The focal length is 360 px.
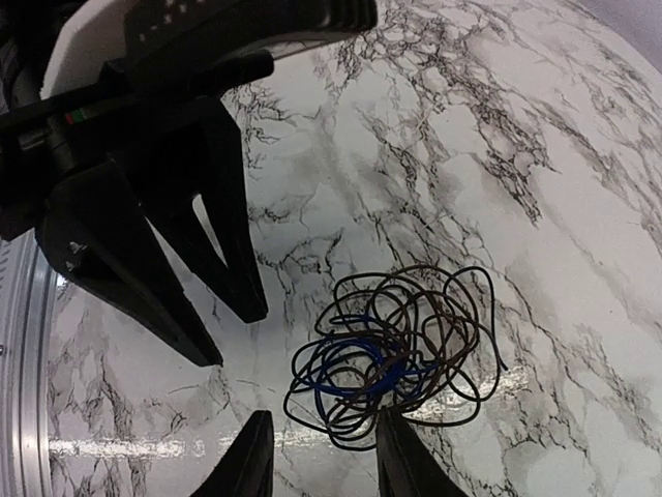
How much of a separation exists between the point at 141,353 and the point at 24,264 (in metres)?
0.201

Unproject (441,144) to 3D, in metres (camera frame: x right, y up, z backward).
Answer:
(0.091, 0.077, -0.255)

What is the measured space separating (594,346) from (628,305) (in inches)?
1.67

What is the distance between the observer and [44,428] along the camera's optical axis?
0.194m

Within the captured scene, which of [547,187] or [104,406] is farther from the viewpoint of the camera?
[547,187]

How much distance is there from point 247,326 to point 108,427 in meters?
0.125

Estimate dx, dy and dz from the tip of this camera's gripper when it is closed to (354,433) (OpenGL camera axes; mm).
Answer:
(16, -48, -80)

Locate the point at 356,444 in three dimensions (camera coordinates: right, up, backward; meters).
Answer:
(0.018, -0.106, -0.170)

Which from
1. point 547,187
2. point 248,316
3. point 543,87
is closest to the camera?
point 248,316

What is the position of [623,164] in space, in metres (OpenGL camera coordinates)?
(0.254, 0.069, -0.221)

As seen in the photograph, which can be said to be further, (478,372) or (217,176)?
(478,372)

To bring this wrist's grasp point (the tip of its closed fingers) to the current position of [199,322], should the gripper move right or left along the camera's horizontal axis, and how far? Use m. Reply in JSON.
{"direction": "left", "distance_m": 0.043}

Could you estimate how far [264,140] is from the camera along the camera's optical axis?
11.23 inches

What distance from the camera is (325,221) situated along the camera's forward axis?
0.238m

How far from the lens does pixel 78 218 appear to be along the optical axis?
0.263 ft

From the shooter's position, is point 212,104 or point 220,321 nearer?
point 212,104

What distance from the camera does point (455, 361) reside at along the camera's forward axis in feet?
0.597

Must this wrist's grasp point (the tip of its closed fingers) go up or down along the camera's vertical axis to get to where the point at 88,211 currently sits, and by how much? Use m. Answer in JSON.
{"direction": "up", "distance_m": 0.061}

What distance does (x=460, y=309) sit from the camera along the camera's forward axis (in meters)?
0.196

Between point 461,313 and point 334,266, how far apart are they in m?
0.083

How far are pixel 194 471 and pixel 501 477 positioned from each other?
0.568 feet

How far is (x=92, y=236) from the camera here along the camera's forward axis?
0.277 ft

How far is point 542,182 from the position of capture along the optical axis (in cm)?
22.5

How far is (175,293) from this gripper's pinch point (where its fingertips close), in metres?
0.061

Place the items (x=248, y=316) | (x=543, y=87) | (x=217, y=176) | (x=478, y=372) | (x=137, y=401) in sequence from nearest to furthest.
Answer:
(x=217, y=176)
(x=248, y=316)
(x=478, y=372)
(x=137, y=401)
(x=543, y=87)

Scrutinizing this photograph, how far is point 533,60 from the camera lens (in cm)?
29.2

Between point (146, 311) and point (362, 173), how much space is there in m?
0.179
